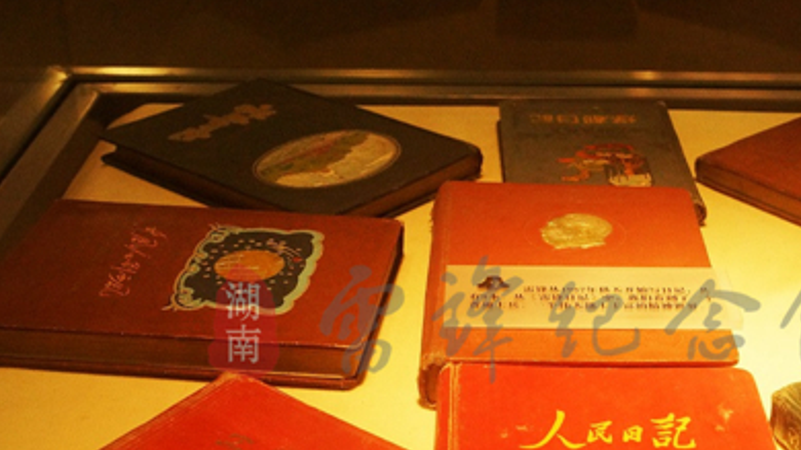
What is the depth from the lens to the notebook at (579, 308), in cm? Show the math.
Opposite edges: (422, 316), (740, 316)
Real size parallel to the image plane: about 15.7 cm
Size in pixels = 740 - 422 = 318 px
Focal length: about 1330 px
Depth = focal length * real size / size in pixels = 1330 * 15.7 / 318 = 65.7 cm
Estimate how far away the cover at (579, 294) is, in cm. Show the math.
Opposite edges: (422, 316), (740, 316)
Real size parallel to the image plane: about 15.7 cm
Size in pixels = 740 - 422 = 318 px
Depth = focal length * real size / size in pixels = 1330 * 15.7 / 318 = 65.7 cm
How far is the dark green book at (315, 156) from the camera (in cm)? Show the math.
Opposite edges: (104, 134), (482, 166)
Real size parallel to the image plane: about 23.5 cm
Size in pixels = sqrt((482 - 104)^2 + (166 - 134)^2) = 379 px
Depth = focal length * real size / size in pixels = 1330 * 23.5 / 379 = 82.5 cm
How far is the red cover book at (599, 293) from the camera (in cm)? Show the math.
Opposite edges: (422, 313), (741, 315)
Real size parallel to the image plane: about 15.8 cm
Size in pixels = sqrt((741 - 422)^2 + (315 - 313)^2) = 319 px
Depth = focal length * real size / size in pixels = 1330 * 15.8 / 319 = 65.9 cm
